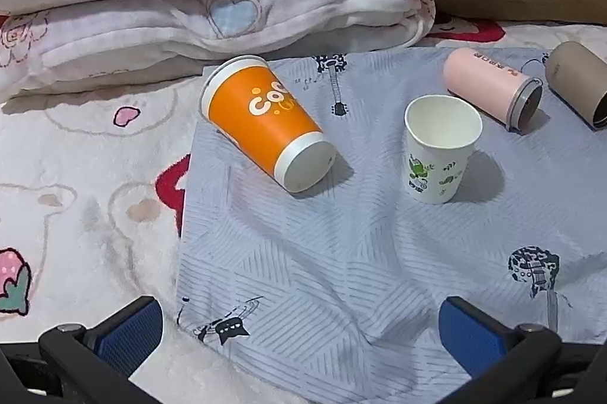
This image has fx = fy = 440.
1. A bar sliding in from the right side of the image would reach which one last, the pink cup at pixel x=505, y=93 or the orange paper cup at pixel x=246, y=101?
the orange paper cup
2. The pink cup at pixel x=505, y=93 sits toward which compass direction, west or east, if this photo was taken with the camera level and looking south?
west
